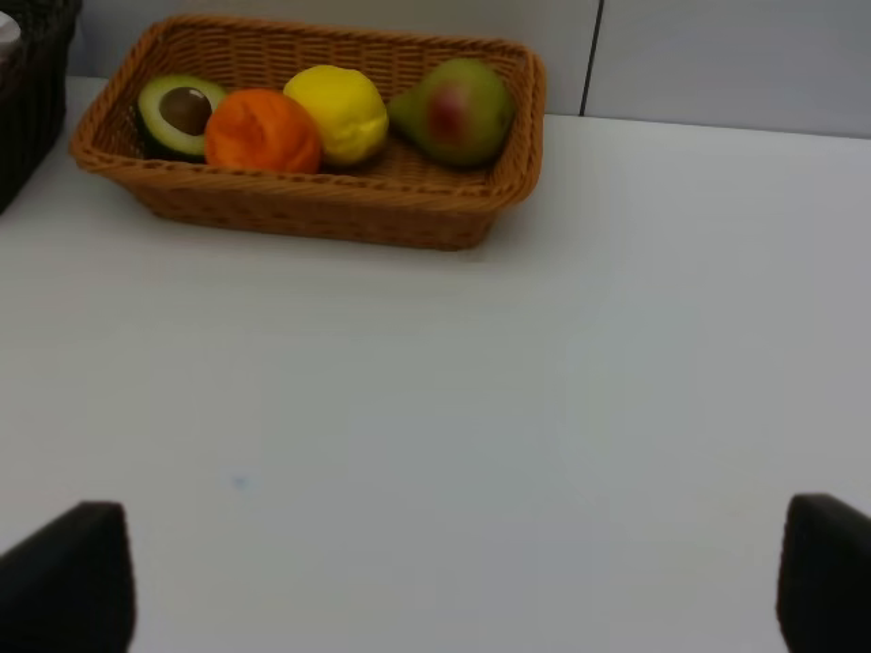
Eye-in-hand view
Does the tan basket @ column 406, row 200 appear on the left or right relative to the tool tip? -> left
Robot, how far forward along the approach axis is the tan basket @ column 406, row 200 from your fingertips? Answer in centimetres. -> 36.6
